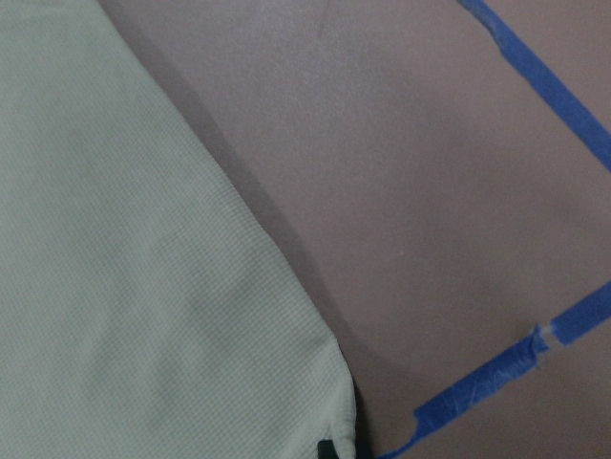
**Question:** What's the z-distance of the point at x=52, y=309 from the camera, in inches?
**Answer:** Around 8.8 in.

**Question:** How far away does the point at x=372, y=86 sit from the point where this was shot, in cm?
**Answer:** Around 20.5 cm.

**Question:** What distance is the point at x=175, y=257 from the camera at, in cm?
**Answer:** Around 21.1 cm.

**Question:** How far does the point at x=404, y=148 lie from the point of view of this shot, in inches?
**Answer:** Around 7.8 in.

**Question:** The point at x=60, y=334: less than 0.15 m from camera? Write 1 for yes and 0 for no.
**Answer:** 0

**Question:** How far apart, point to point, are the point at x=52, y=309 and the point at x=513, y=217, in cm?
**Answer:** Around 22.5 cm.

